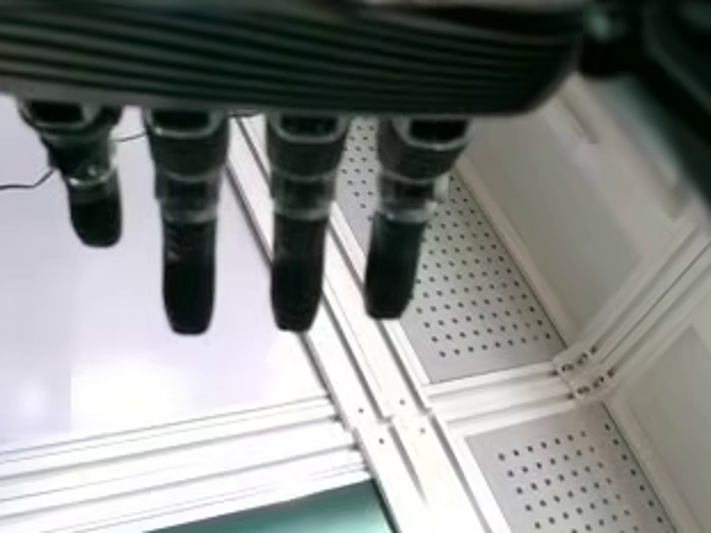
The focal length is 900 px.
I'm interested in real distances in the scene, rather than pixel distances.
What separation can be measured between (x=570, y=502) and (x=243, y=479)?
0.38 meters

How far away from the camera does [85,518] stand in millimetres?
756

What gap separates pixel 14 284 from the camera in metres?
0.91

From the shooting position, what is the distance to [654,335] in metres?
1.01

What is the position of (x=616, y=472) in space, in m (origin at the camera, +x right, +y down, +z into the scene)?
(0.316, 0.243, 1.038)

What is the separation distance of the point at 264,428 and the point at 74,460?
200mm

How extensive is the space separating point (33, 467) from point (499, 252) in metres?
0.71

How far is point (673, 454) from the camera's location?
3.331ft

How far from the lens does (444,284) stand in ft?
3.77

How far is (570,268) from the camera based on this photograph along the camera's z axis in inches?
45.42

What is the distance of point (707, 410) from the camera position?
962 millimetres

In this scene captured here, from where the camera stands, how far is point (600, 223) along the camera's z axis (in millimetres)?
1095

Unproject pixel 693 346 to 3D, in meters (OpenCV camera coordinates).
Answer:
(0.379, 0.086, 0.965)

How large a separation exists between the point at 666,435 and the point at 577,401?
0.397 feet

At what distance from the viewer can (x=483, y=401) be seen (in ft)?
3.38

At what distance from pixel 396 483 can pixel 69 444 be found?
334mm

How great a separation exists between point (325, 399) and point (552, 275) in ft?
1.29

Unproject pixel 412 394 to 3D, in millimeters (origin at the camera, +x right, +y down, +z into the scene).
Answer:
(65, 143, 995)
